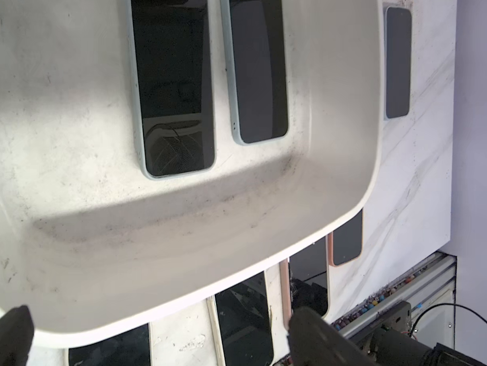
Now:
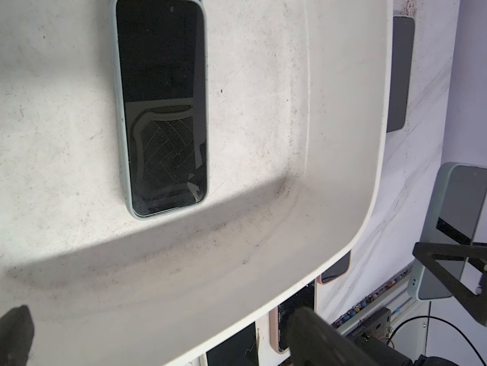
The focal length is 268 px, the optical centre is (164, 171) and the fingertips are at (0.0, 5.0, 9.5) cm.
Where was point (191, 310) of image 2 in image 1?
[202, 262]
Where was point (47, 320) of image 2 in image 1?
[69, 266]
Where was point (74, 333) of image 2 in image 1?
[94, 276]
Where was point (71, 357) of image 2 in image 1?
[92, 292]
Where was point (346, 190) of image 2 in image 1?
[350, 161]
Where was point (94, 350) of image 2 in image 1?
[112, 288]
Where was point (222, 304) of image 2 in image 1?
[229, 258]
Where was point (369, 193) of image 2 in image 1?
[372, 162]
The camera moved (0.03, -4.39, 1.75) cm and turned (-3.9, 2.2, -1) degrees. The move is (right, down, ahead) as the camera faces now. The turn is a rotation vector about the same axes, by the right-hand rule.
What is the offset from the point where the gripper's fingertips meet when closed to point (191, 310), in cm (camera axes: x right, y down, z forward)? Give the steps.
Same point in image 1: (202, 262)
Lens distortion: small
With the camera's turn undone = (202, 262) rotated by (3.9, -2.2, 1) degrees = (189, 242)
Parallax in y = 242 - 310 = -68 px
Pixels from centre = 242 - 171 = 71 px
Depth = (focal length × move down - pixels from centre × move ahead) / parallax = (268 × (-4.39) - 71 × 1.75) / (-68) = (-1176.52 - 124.25) / (-68) = -1300.77 / (-68) = 19.1 cm
Right of the camera ≈ 2.0 cm
Down from the camera ≈ 9.2 cm
Offset = (right, down, depth) - fingertips = (2.0, 9.2, 19.1) - (0.0, 5.0, 9.5) = (2.0, 4.2, 9.6) cm
Between the fingers? no
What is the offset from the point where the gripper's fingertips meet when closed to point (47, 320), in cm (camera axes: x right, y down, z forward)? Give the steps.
Same point in image 1: (69, 266)
Lens distortion: small
With the camera's turn undone = (69, 266) rotated by (3.9, -2.2, 1) degrees = (58, 245)
Parallax in y = 245 - 320 = -75 px
Pixels from centre = 245 - 171 = 74 px
Depth = (focal length × move down - pixels from centre × move ahead) / parallax = (268 × (-4.39) - 74 × 1.75) / (-75) = (-1176.52 - 129.5) / (-75) = -1306.02 / (-75) = 17.4 cm
Right of the camera ≈ -7.7 cm
Down from the camera ≈ 8.9 cm
Offset = (right, down, depth) - fingertips = (-7.7, 8.9, 17.4) - (0.0, 5.0, 9.5) = (-7.7, 3.9, 7.9) cm
Between the fingers? no
